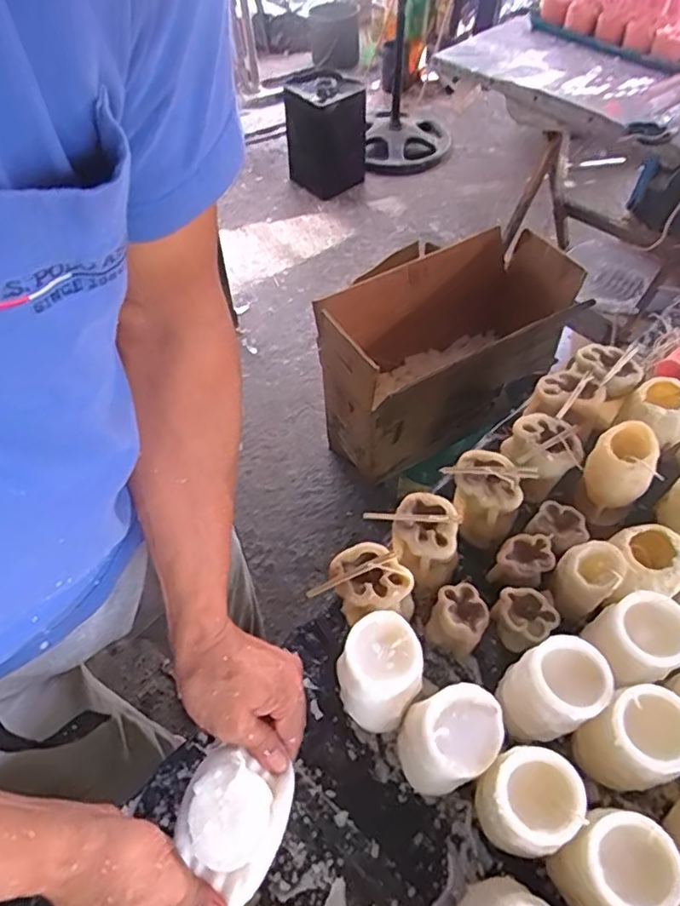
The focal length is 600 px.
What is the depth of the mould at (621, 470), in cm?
60.5
